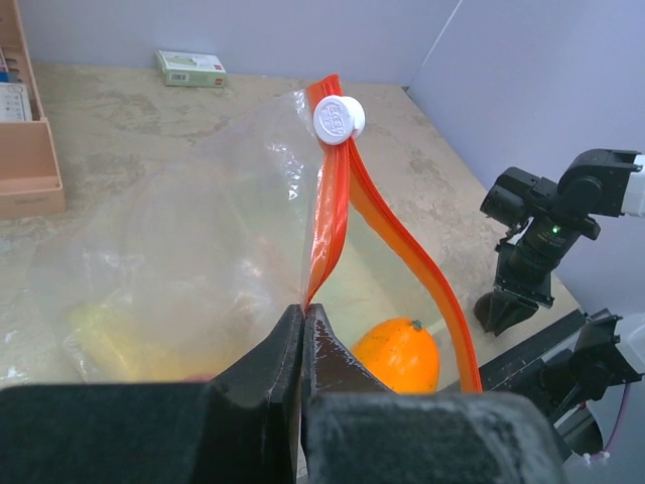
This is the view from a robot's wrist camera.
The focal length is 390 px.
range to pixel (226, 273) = 42.7 cm
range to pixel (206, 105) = 70.3 cm
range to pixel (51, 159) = 47.8 cm
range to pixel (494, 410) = 3.1 cm
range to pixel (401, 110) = 97.8 cm
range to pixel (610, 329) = 51.5 cm
